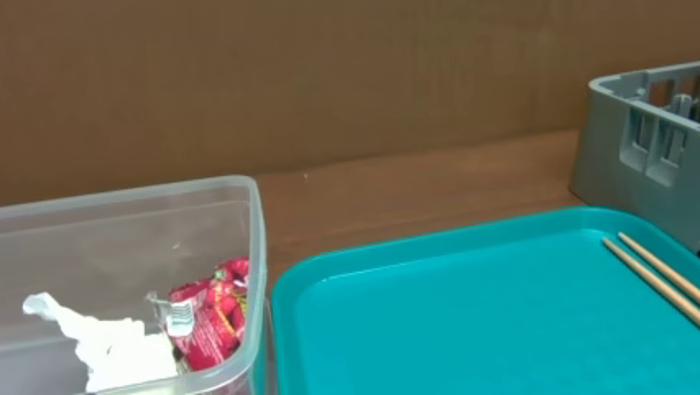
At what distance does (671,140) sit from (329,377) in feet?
1.00

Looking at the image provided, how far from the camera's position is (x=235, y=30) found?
1.812 feet

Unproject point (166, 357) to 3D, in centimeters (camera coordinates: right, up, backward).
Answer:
(-9.7, -8.5, -28.2)

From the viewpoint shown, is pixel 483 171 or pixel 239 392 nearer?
pixel 239 392

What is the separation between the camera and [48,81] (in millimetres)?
552

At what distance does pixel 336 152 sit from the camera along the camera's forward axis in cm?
62.2

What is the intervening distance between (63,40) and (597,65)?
573 mm

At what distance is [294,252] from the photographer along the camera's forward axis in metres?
0.46

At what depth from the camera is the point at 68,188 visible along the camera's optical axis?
603mm

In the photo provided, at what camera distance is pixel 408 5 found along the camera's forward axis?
563 millimetres

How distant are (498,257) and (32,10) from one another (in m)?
0.48

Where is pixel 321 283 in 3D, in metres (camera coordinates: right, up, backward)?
(-0.022, -0.066, -0.404)

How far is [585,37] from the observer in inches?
23.87

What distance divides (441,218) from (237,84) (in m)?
0.26

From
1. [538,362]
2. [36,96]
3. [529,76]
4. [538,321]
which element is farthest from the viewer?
[529,76]

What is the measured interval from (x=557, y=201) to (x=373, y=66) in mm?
240

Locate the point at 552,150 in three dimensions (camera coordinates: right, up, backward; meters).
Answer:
(0.230, 0.053, -0.600)

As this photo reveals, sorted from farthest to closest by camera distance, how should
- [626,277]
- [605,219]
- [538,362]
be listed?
1. [605,219]
2. [626,277]
3. [538,362]

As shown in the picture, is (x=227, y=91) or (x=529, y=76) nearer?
(x=227, y=91)

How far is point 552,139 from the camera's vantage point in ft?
2.06

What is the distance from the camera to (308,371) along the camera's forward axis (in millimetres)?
325

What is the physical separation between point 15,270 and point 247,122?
29.9 cm

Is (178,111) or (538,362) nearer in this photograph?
(538,362)
